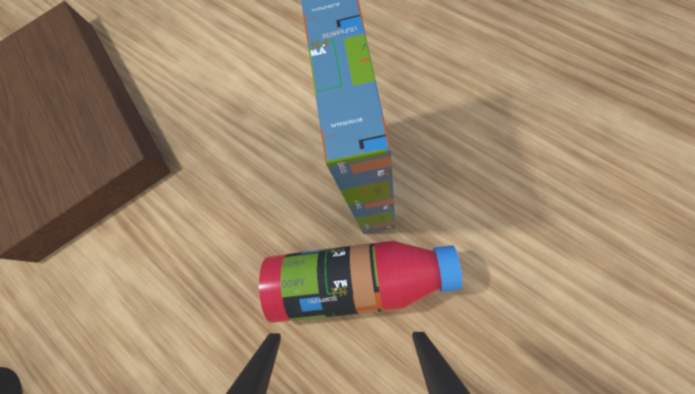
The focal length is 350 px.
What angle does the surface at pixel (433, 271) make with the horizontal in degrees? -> 23
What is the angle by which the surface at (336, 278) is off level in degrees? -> 0
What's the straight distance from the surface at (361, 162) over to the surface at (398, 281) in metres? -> 0.11
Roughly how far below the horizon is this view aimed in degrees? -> 71
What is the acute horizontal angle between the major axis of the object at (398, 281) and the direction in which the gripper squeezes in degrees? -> 5
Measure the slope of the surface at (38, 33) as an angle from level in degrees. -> 0
